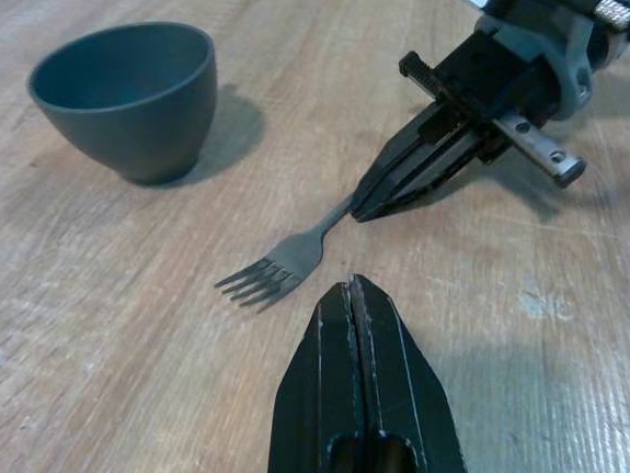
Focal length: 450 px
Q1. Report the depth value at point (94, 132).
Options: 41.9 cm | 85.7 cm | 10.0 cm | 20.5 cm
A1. 20.5 cm

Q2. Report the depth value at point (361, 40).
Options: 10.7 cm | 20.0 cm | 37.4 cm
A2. 37.4 cm

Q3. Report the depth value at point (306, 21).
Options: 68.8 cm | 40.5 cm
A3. 40.5 cm

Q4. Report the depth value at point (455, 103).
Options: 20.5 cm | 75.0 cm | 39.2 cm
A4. 20.5 cm

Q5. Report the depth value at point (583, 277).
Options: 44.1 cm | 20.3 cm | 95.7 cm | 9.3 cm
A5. 20.3 cm

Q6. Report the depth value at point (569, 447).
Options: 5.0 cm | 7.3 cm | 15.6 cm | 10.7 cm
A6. 15.6 cm

